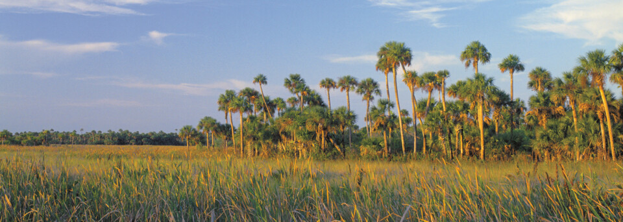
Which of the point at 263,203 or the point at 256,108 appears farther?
the point at 256,108

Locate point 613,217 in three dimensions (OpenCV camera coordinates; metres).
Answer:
(3.08, 1.09, 3.90)

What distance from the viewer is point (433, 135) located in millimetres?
52594

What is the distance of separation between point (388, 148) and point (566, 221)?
45.5m

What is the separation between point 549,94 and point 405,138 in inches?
1049

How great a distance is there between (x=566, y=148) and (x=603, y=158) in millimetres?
4054

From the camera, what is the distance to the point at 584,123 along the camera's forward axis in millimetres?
32875

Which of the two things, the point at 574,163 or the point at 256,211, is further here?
the point at 574,163

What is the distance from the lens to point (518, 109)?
6159cm

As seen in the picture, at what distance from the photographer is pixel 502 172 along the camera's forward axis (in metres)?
10.9

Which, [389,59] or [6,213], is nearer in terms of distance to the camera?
[6,213]

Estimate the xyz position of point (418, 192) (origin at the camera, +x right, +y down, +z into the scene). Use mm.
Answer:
(1531, 1161, 5453)

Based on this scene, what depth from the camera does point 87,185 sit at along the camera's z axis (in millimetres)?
6730

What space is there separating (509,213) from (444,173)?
2.51 meters

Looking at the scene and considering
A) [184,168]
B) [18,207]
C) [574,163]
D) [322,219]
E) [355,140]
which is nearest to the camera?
[322,219]

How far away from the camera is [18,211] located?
5379 millimetres

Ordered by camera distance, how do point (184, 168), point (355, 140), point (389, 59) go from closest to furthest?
1. point (184, 168)
2. point (389, 59)
3. point (355, 140)

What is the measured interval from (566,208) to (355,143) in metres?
49.9

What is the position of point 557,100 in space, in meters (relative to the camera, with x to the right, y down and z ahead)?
(23.74, -0.97, 36.88)

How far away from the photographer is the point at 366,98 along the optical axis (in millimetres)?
62062

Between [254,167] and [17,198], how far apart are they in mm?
3760

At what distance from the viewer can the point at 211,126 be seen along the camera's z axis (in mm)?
75312

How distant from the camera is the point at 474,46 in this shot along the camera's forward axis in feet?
177
